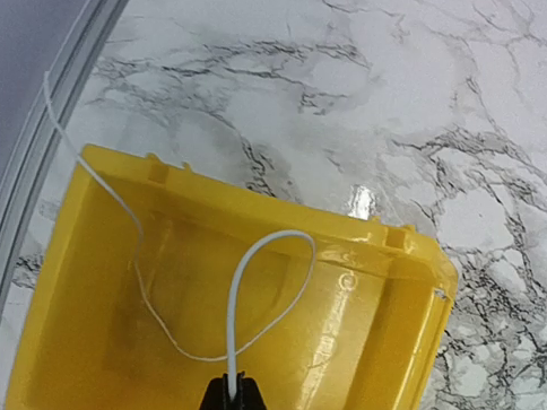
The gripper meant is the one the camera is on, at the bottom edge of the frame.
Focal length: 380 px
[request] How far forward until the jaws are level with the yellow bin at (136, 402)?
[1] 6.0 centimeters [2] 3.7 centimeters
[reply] 1
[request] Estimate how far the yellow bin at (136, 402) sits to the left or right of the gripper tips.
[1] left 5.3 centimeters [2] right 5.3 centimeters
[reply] 1
